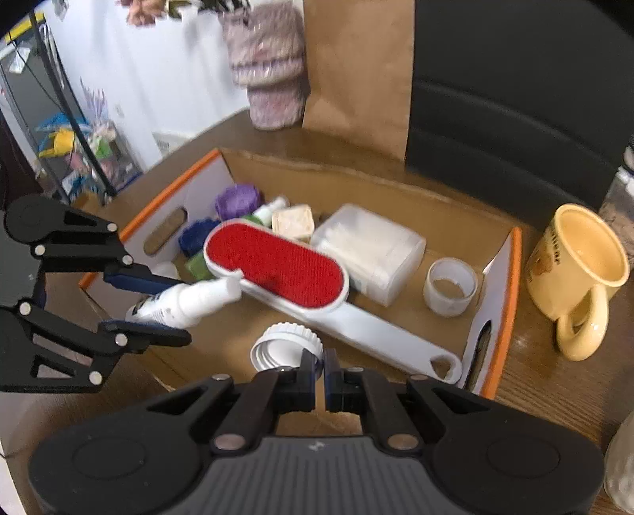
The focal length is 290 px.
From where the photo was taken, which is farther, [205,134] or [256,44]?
[205,134]

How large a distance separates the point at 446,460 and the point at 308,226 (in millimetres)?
240

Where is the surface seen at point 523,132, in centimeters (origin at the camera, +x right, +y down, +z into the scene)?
(21.3, -16.0, 22.1)

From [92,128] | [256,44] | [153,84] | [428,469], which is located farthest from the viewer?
[92,128]

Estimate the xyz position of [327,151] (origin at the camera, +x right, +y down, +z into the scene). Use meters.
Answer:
(0.012, -0.198, 0.406)

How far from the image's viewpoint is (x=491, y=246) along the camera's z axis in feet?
0.732

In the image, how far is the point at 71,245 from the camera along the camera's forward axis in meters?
0.136

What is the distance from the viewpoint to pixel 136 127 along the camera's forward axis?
111.2 centimetres

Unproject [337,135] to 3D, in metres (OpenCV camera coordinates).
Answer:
(0.030, -0.239, 0.425)

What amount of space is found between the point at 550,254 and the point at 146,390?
38.0 centimetres

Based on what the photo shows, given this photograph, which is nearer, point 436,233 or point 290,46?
point 436,233

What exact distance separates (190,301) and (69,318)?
287mm

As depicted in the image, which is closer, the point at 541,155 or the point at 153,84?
the point at 541,155

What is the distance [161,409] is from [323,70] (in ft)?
1.578

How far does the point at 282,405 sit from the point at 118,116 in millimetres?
1807

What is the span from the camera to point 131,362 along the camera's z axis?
243 mm

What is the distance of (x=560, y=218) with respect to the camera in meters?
0.194

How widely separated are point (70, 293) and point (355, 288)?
1.290 ft

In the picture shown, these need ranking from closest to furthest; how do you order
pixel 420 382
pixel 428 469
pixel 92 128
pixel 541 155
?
1. pixel 428 469
2. pixel 420 382
3. pixel 541 155
4. pixel 92 128

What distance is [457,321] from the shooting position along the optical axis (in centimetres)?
23.2

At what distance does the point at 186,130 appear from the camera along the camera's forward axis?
87.6 centimetres

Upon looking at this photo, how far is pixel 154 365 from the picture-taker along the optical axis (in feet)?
0.716

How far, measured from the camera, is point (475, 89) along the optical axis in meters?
0.225
